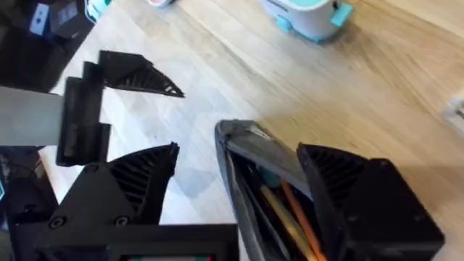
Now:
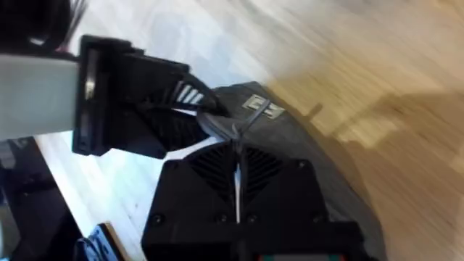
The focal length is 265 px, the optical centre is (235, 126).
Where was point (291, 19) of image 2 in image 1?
[277, 77]
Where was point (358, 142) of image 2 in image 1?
hidden
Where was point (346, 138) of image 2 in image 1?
hidden
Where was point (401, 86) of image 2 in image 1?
[355, 128]
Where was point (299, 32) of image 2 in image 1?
[283, 87]
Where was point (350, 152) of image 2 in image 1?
hidden
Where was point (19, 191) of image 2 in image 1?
[14, 219]
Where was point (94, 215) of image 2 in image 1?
hidden
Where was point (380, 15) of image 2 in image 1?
[339, 78]
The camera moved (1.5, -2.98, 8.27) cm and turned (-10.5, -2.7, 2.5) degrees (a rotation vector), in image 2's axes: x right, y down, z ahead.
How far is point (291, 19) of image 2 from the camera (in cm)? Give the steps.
In image 1: (277, 77)
Lens distortion: small
Without the rotation = (277, 77) rotated by (10.5, 2.7, -2.5) degrees = (289, 21)
Disparity in x = 289 - 291 = -2 px, too small to triangulate
Depth by eye ~ 30.1 cm
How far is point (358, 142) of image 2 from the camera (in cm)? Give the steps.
In image 1: hidden, so can't triangulate
Depth by eye ~ 26.5 cm
